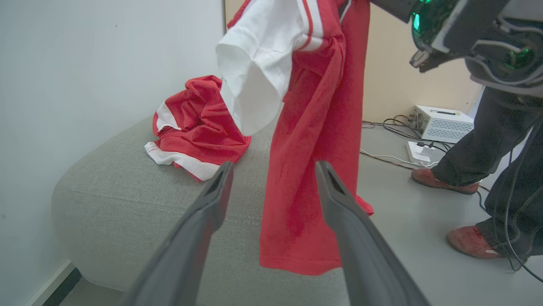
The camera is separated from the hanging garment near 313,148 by 20.4 centimetres.
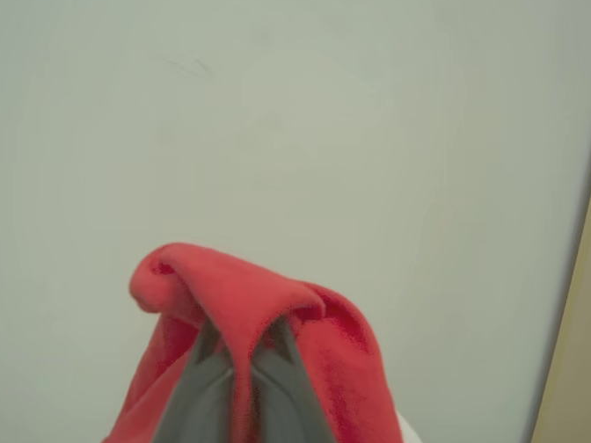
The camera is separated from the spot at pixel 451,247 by 65.7 centimetres.
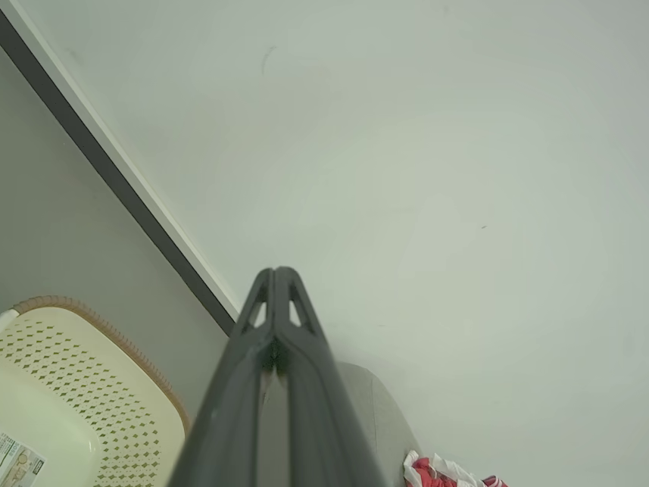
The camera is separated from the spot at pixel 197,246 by 69.3 centimetres.
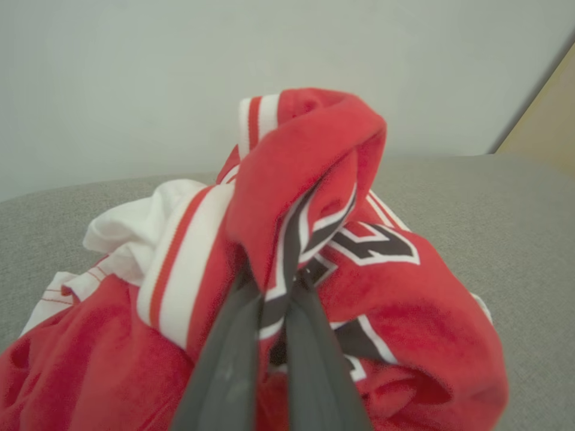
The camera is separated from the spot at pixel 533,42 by 53.4 centimetres.
